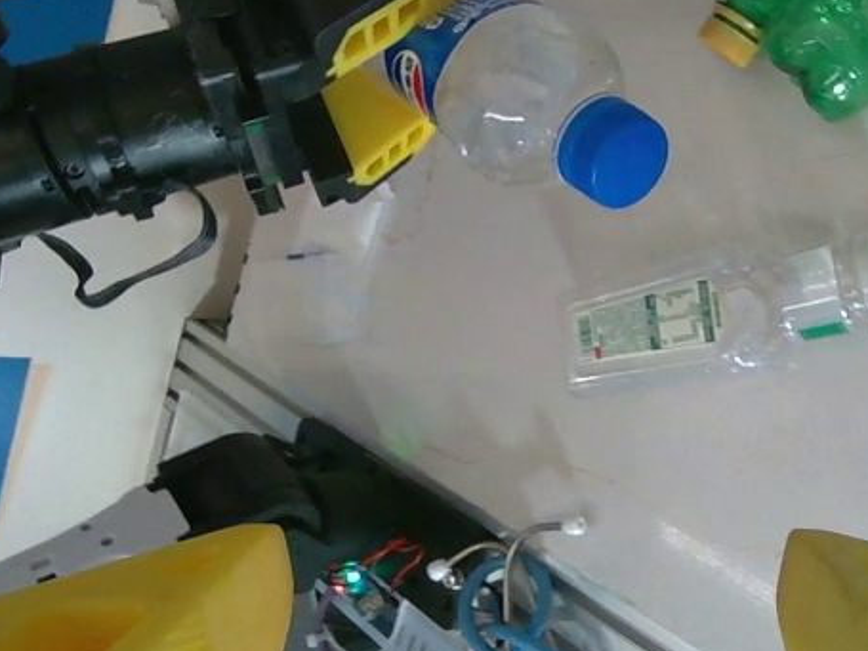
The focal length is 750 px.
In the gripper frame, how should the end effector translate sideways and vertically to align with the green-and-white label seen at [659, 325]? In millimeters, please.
right: 57 millimeters and down: 93 millimeters
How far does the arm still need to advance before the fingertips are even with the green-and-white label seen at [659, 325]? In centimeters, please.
23.1 centimeters
